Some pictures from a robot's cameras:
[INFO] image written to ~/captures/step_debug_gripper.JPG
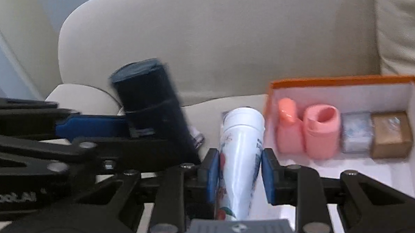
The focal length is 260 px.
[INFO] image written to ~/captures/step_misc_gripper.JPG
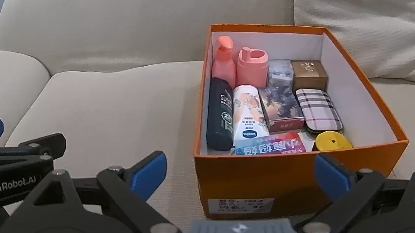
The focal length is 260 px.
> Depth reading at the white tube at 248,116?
15.2 inches
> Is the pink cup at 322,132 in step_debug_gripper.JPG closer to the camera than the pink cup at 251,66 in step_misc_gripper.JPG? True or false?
true
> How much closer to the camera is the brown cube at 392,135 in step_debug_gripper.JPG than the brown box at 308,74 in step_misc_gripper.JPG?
4.7 inches
